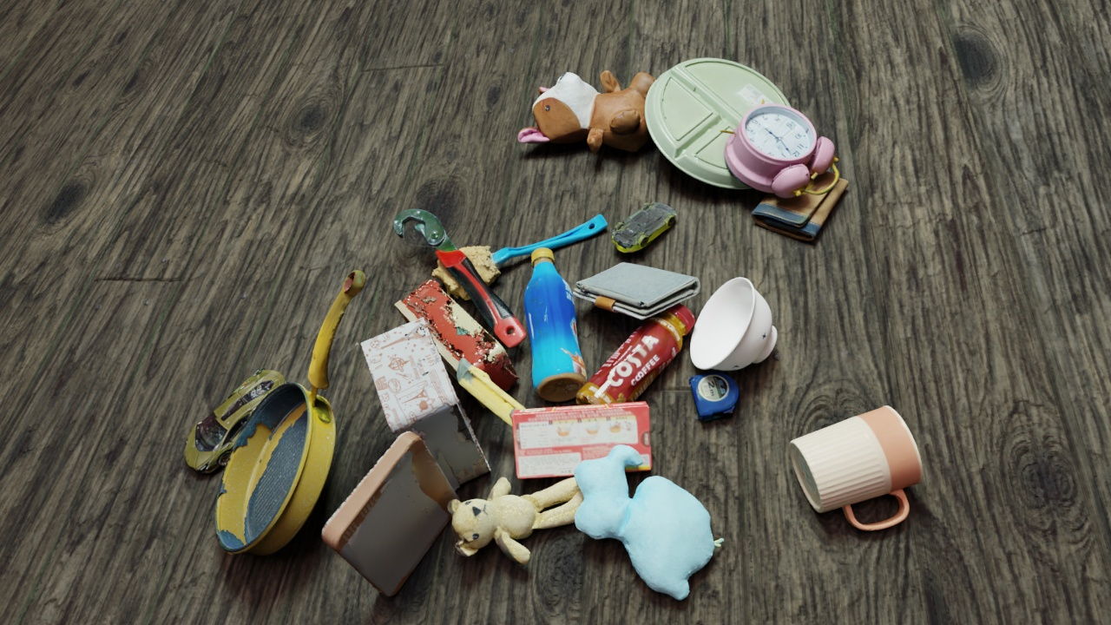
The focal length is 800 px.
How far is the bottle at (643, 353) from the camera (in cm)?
95.4
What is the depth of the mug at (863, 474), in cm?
82.1
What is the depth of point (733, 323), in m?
0.907
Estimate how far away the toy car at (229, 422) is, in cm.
102.3
